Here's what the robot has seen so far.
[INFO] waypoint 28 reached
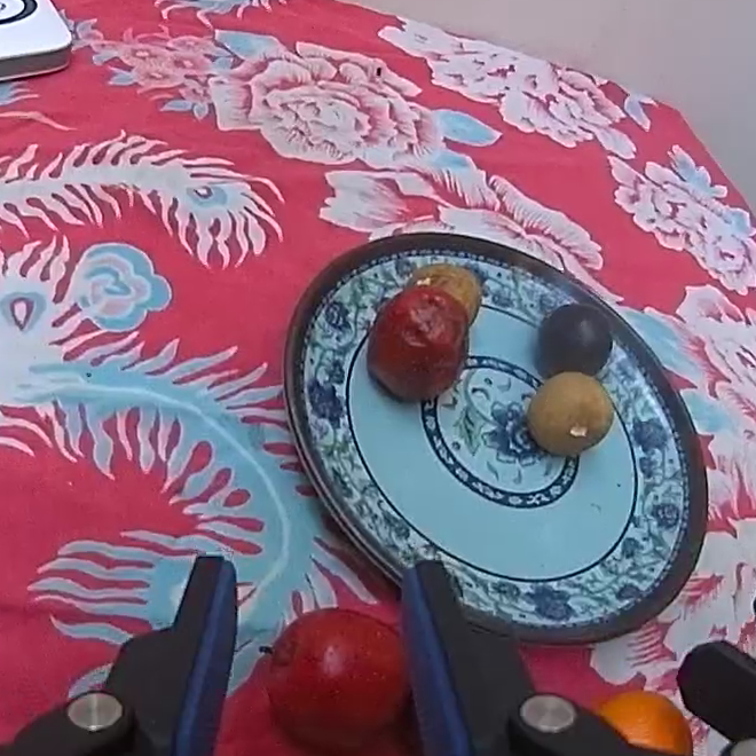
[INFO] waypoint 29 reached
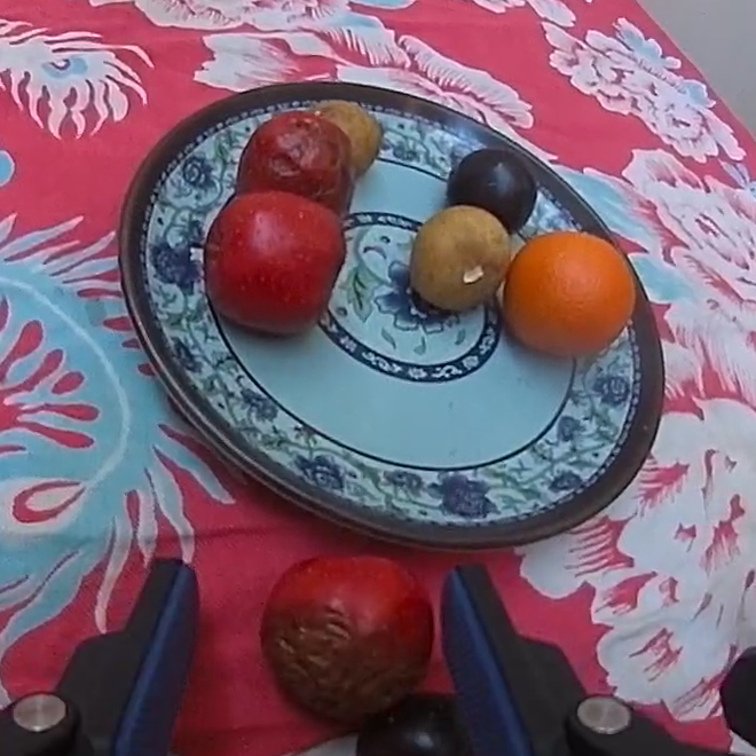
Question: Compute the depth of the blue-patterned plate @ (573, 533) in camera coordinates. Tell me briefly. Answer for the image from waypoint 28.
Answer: Roughly 19.9 cm.

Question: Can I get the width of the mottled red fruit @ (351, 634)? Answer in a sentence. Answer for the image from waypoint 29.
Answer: It measures about 3.0 cm.

